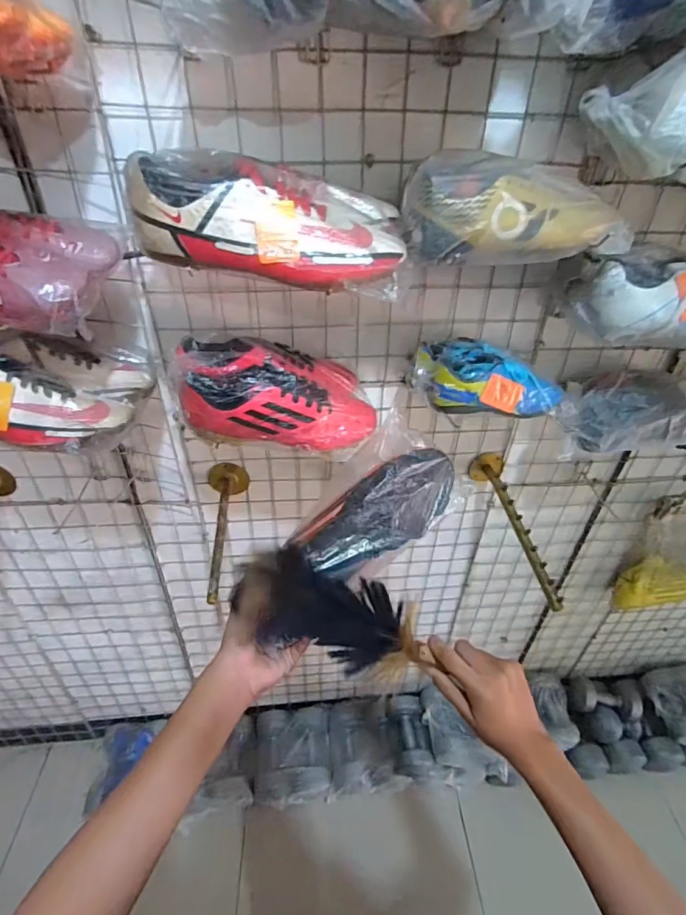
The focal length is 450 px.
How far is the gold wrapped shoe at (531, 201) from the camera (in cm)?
48.7
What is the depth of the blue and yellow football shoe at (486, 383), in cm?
64.5
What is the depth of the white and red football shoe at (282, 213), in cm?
47.7
